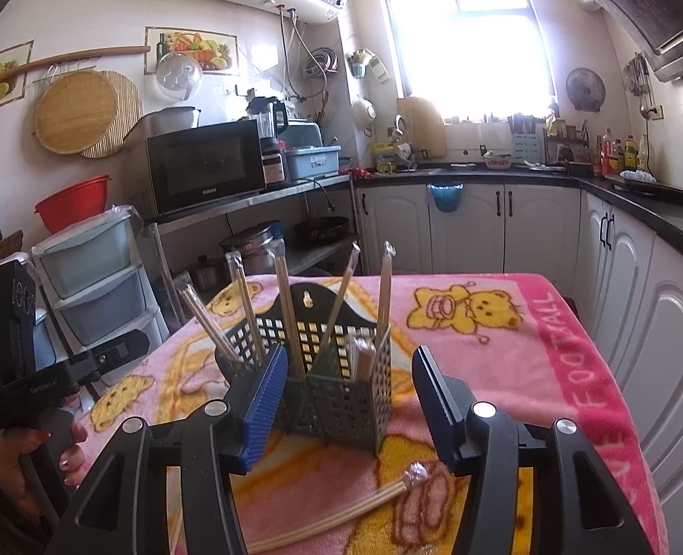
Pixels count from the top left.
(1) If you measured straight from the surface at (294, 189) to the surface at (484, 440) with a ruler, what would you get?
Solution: About 1286 mm
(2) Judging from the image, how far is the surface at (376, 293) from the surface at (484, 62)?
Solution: About 2005 mm
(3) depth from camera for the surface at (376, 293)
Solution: About 625 mm
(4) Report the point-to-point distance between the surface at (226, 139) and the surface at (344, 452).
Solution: About 958 mm
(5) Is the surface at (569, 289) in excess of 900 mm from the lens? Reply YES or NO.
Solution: YES
